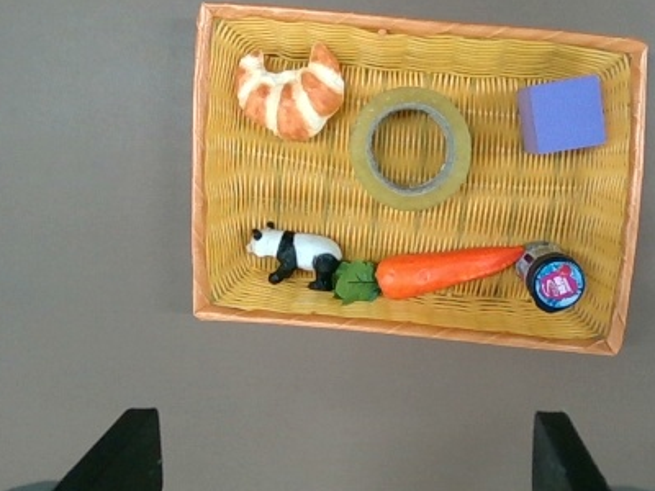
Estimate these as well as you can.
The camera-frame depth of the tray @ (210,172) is 23.3 inches.
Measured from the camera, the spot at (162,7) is 24.5 inches away.
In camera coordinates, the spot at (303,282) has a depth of 24.7 inches.
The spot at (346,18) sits 21.4 inches from the camera.
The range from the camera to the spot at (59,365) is 27.3 inches.
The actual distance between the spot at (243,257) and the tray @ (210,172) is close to 3.7 inches.
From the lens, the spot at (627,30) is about 22.6 inches away.
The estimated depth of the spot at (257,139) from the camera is 24.6 inches.
